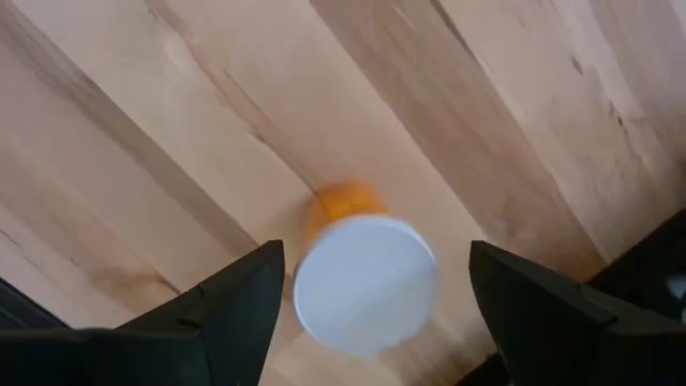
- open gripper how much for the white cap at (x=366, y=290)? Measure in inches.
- around 1.7 in
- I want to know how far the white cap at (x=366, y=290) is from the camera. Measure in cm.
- around 10.6 cm
